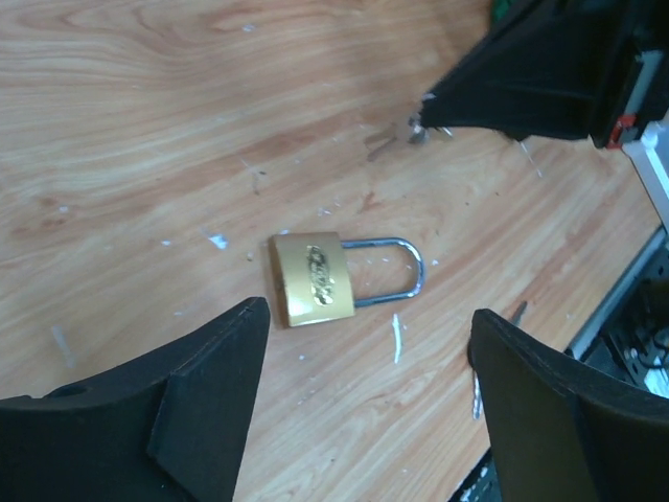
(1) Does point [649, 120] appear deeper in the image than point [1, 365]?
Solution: No
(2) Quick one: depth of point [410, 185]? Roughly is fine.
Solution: ~36 cm
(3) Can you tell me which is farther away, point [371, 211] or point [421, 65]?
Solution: Point [421, 65]
